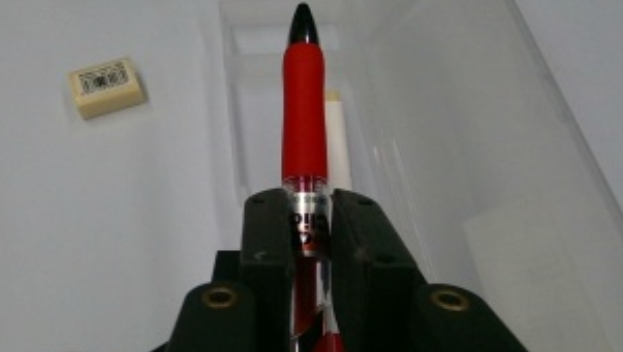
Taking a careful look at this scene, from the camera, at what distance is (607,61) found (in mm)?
289

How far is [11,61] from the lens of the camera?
22.8cm

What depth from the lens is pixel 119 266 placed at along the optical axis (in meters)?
0.187

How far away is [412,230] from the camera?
213mm

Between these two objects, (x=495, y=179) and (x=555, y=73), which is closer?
(x=495, y=179)

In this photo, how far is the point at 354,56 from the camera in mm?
264

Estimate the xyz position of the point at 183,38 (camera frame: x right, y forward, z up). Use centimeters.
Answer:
(-7.3, 25.2, 7.8)

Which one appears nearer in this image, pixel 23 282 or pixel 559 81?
pixel 23 282

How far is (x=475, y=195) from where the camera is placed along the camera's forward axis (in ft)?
0.579

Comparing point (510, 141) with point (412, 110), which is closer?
point (510, 141)

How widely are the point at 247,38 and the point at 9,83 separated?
0.131 m

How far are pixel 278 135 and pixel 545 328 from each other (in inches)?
5.53

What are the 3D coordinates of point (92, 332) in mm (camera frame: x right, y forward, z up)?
(-89, 172, -64)

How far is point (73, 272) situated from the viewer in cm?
18.2

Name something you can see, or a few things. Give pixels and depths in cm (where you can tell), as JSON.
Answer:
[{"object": "open clear case", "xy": [446, 100]}, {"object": "red pen", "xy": [305, 100], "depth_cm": 10.0}]

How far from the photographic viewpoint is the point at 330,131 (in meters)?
0.220

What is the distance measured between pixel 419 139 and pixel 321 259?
131mm
